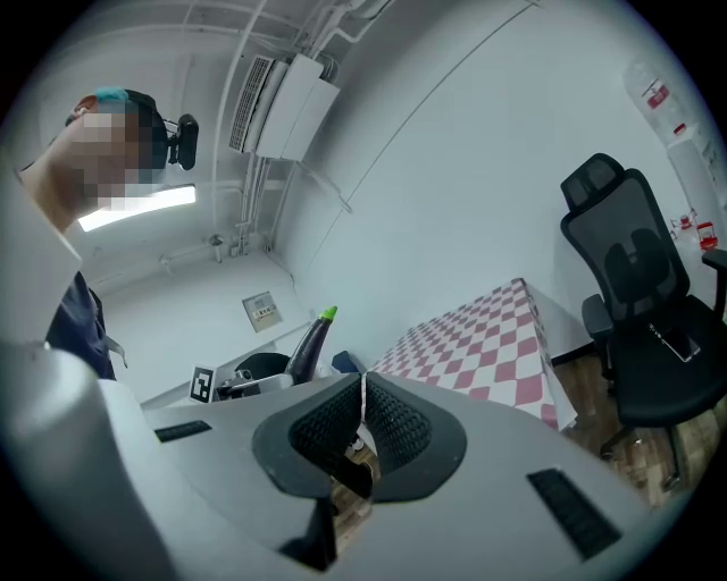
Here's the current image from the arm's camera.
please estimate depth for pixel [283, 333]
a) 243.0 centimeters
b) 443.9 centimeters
a
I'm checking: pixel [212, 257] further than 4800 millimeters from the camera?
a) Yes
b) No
b
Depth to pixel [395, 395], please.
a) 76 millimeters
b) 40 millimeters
a
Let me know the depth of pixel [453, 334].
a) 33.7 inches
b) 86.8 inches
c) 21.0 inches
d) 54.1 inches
a
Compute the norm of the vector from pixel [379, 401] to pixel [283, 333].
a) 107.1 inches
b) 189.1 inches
a
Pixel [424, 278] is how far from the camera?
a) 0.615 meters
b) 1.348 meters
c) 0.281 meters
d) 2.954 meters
b
